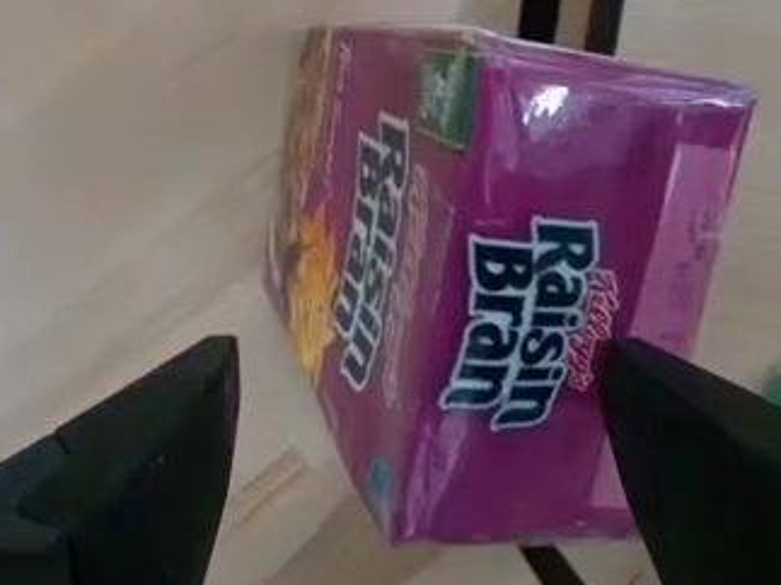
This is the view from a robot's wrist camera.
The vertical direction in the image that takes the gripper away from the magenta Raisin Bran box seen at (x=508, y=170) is down.
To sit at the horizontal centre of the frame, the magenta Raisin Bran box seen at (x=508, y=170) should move left.
